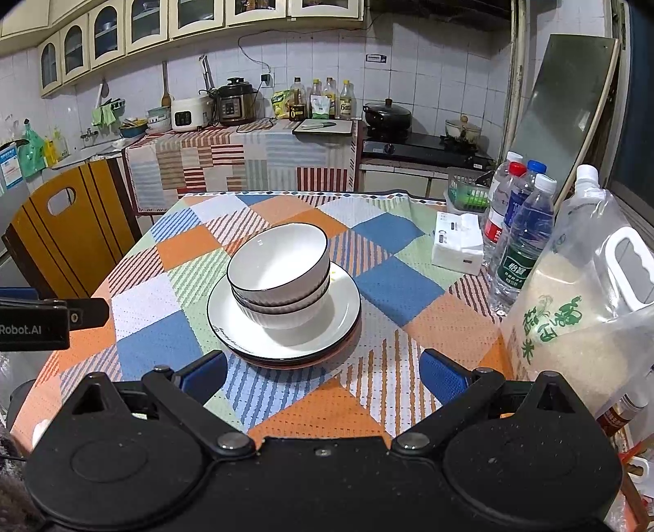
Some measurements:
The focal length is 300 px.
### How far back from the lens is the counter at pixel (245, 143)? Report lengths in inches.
Around 53.7 in.

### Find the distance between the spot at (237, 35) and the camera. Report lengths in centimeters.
The spot at (237, 35) sits about 130.8 cm away.

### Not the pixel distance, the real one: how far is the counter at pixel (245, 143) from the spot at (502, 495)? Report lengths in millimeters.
About 1569 mm apart.

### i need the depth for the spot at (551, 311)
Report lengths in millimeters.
Estimated at 257 mm.

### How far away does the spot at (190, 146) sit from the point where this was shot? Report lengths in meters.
It's roughly 1.386 m from the lens.

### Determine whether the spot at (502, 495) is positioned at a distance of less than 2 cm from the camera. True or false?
false

